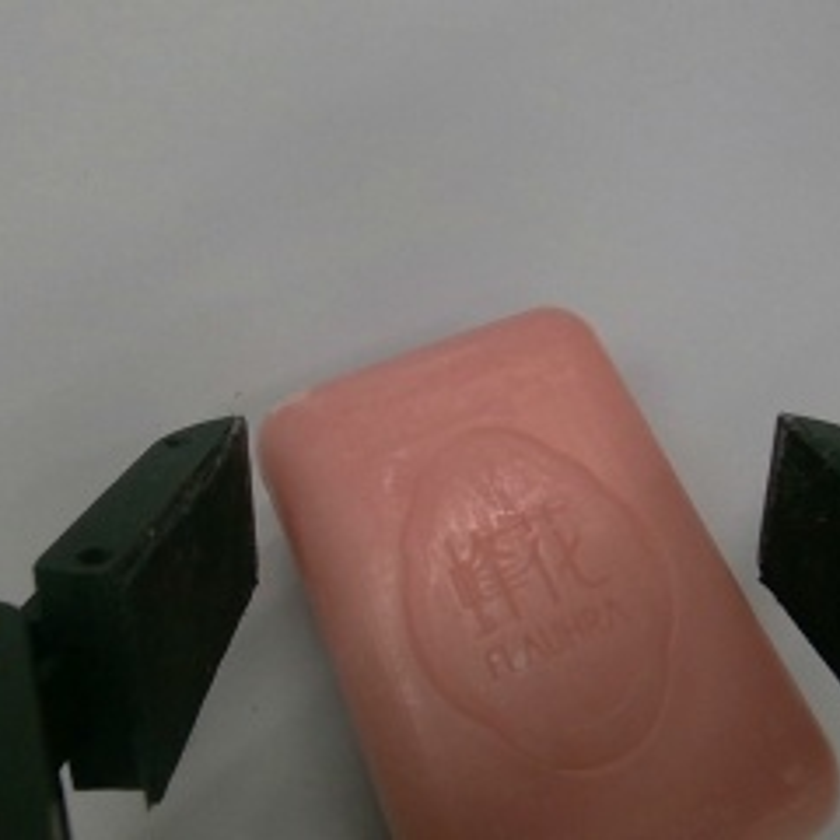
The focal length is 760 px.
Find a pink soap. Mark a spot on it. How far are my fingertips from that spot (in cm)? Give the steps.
Where the fingertips would meet: at (495, 470), depth ≈ 11.4 cm
Pink soap: at (575, 708), depth ≈ 8.9 cm
Ahead = object depth - fingertip depth = 8.9 - 11.4 = -2.5 cm
Right of the fingertips ≈ 0.7 cm
Down from the fingertips ≈ 2.6 cm
Distance = sqrt(ahead^2 + right^2 + down^2) = sqrt((-2.5)^2 + 0.7^2 + 2.6^2) = 3.7 cm
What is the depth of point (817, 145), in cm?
16.0
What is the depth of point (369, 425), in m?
0.104
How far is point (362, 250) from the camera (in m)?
0.147
